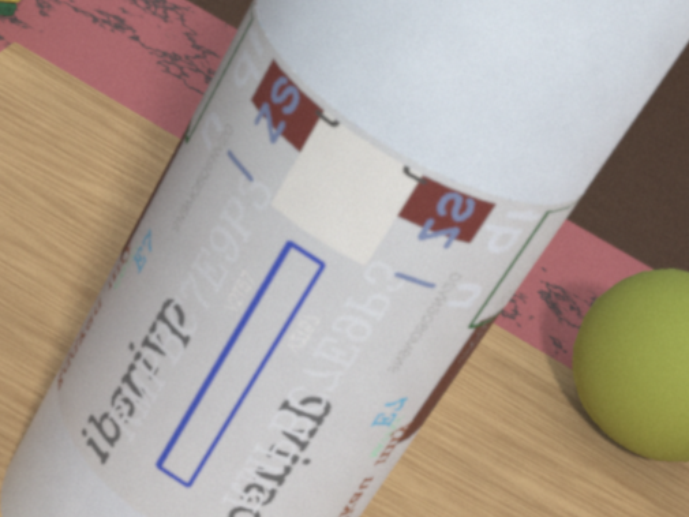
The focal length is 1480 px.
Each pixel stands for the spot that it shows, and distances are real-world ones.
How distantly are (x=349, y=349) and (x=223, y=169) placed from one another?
0.159 ft

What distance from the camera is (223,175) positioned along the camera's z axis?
12.88 inches

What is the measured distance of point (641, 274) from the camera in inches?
22.58

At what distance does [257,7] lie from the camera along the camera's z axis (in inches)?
12.94

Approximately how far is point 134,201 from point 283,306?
23.7cm

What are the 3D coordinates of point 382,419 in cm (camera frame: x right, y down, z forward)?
(0.9, 3.8, 34.7)

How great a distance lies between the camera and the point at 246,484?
34.9 centimetres

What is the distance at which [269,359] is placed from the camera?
332 mm

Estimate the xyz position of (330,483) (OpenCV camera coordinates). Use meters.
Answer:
(-0.003, 0.054, 0.356)

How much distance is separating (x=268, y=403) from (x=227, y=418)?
0.011 metres

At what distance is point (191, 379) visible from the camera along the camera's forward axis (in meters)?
0.340

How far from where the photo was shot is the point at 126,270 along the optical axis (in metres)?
0.357

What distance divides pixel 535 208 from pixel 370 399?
5.9 cm

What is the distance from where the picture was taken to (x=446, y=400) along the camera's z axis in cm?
54.7

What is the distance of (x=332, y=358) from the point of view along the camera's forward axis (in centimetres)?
33.1

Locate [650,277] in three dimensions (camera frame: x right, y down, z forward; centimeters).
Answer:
(11.8, 0.7, 56.8)
